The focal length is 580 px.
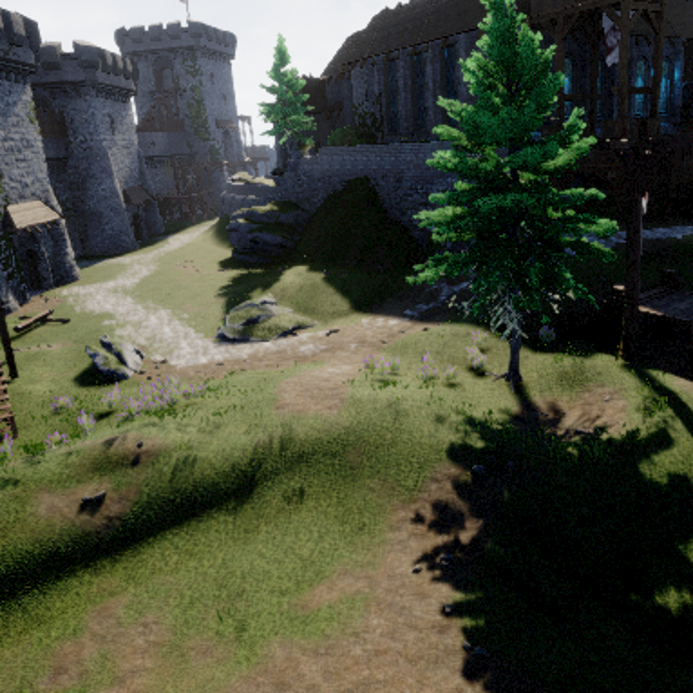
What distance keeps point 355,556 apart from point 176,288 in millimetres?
28067

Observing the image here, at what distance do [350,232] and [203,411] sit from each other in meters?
20.4

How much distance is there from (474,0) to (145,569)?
3254 centimetres

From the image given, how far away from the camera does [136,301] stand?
114 feet

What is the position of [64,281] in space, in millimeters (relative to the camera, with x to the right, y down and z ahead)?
(-19074, -4666, 40773)

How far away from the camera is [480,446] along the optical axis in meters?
14.2

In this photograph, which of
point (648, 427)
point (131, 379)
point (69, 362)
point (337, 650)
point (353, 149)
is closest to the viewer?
point (337, 650)

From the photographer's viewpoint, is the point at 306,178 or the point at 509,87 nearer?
the point at 509,87

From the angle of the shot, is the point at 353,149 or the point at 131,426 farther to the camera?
the point at 353,149

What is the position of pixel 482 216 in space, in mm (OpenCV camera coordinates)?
(3655, -3516, 14957)

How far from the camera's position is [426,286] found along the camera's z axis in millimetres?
27129

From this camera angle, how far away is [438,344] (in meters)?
21.2

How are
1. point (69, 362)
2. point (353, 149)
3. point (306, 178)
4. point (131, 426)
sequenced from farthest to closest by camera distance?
point (306, 178) → point (353, 149) → point (69, 362) → point (131, 426)

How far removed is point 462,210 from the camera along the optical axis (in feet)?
51.9

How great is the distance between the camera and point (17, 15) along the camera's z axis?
115ft

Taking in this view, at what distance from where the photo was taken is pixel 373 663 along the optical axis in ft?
31.8

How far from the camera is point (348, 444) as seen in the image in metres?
15.2

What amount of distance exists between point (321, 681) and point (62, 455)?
8756 millimetres

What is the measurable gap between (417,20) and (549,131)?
12287mm

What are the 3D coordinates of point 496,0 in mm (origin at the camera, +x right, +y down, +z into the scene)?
(3855, -8866, 13728)

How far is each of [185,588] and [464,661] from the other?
5618 millimetres

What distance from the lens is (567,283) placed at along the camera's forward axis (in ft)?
45.8

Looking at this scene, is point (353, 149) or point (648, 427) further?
point (353, 149)
